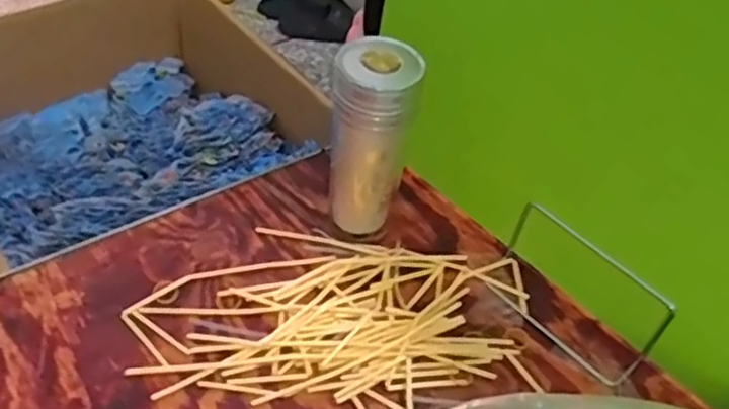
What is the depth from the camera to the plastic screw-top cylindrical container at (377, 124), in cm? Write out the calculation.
Edges: (385, 36), (343, 230)
Real span parallel to the image plane ≈ 17.2 cm
Span in pixels = √((385 - 343)² + (230 - 36)²) = 198 px
Focal length ≈ 710 px
Distance = focal length × real span / span in pixels = 710 × 17.2 / 198 = 61.7 cm
